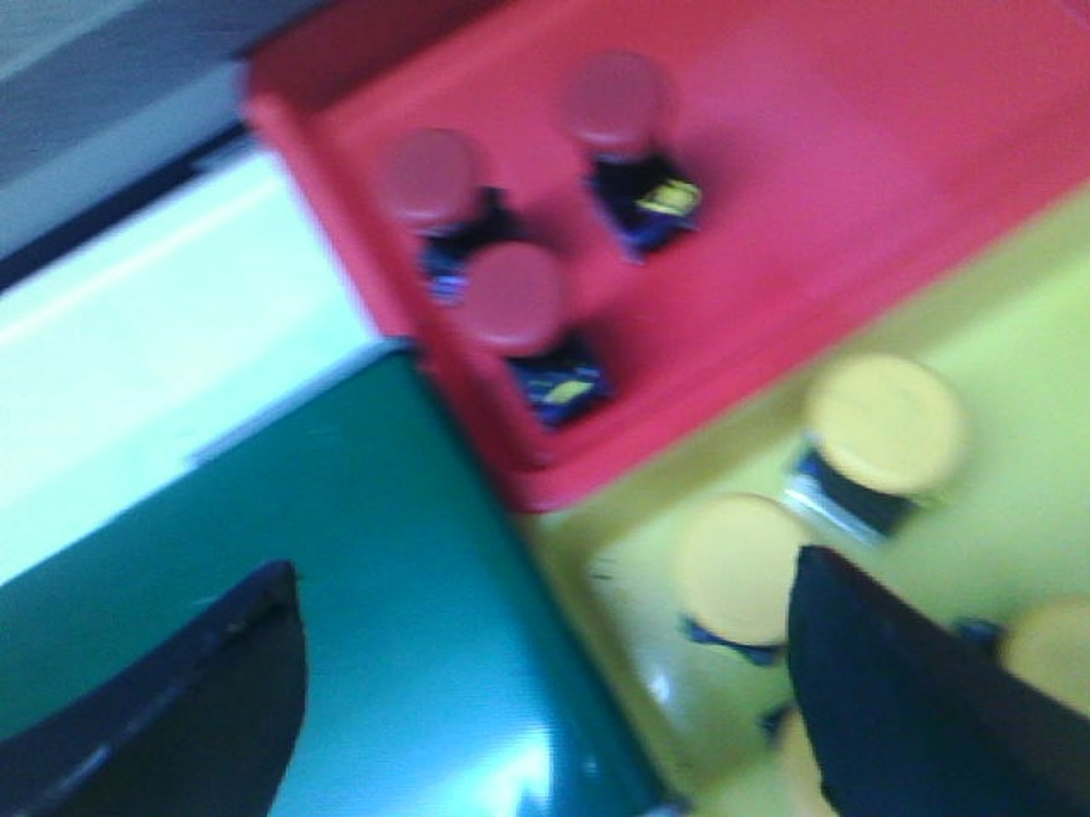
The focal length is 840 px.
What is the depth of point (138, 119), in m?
0.357
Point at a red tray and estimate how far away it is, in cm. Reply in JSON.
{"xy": [864, 140], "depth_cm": 33.9}
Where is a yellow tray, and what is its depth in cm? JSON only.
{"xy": [1005, 327], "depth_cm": 30.5}
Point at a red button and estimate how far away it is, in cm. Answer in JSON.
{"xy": [513, 305], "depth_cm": 25.6}
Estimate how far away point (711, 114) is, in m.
0.358
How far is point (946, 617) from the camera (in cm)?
27.5
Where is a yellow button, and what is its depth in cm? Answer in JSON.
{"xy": [888, 424], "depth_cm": 22.5}
